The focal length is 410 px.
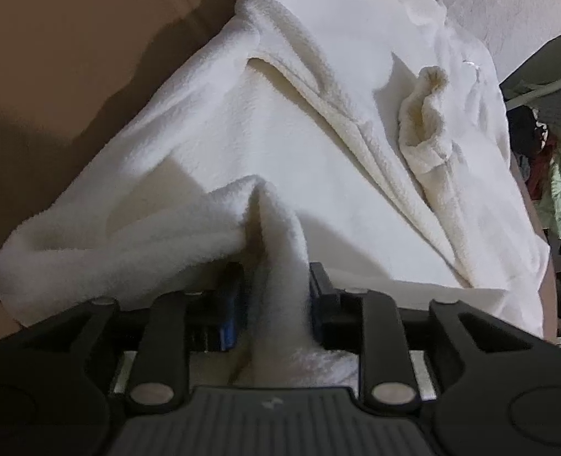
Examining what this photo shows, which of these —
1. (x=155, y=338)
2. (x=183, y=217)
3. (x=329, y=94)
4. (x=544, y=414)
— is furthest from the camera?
(x=329, y=94)

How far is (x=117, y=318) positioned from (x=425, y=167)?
26.0cm

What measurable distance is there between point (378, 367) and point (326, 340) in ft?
0.12

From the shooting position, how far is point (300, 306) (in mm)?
124

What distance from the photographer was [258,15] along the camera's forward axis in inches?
8.10

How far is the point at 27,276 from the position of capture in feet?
0.36

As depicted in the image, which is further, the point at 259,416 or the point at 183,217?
the point at 183,217

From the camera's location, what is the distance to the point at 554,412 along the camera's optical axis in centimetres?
5.2

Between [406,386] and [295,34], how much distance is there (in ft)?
0.65

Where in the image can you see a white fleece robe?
[320,125]

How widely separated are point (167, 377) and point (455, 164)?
289 millimetres

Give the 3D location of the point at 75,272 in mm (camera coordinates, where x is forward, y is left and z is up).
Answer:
(109, 60, -14)

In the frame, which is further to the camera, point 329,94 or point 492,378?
point 329,94

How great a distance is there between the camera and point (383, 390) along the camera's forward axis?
0.07 m

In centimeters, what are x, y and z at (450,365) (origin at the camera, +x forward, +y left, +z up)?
(7.8, -3.6, -2.9)

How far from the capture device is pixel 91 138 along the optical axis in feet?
0.49

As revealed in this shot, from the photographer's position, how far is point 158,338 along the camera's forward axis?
0.08m

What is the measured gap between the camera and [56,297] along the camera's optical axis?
10.8 centimetres
